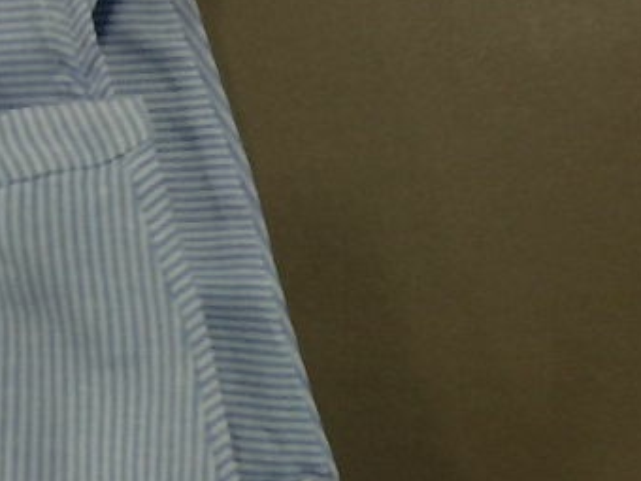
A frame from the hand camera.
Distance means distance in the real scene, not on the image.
The spot at pixel (114, 227) to the spot at pixel (440, 155), how far?
Answer: 3.3 inches
Looking at this photo, what's the depth of the spot at pixel (453, 117)?
Answer: 8.6 inches
Straight-line distance, the spot at pixel (219, 93) to the spot at pixel (82, 217)?
Answer: 2.2 inches
Estimate, in the real 3D scene, the distance from the spot at pixel (278, 204) to the spot at pixel (453, 117).
Answer: 1.9 inches
